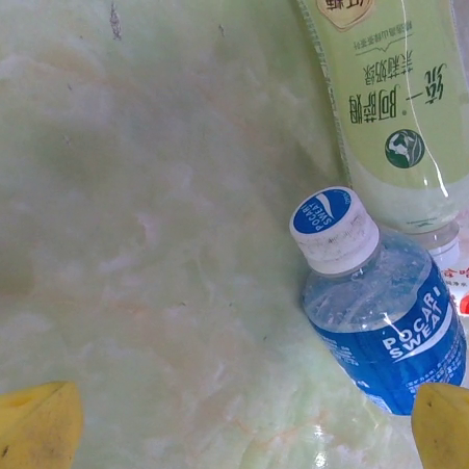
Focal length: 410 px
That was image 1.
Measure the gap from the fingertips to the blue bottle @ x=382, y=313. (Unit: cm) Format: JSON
{"answer_cm": 8.7}
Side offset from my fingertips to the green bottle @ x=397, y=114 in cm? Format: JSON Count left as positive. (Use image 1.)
{"left_cm": -6.1}
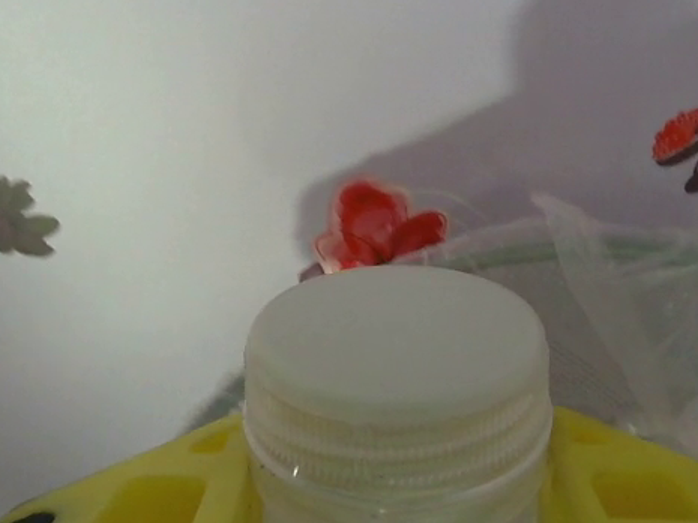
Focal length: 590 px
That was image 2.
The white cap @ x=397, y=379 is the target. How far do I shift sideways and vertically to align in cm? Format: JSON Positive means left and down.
{"left_cm": 0.1, "down_cm": -2.5}
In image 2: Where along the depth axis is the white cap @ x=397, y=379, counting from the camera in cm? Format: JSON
{"answer_cm": 6.9}
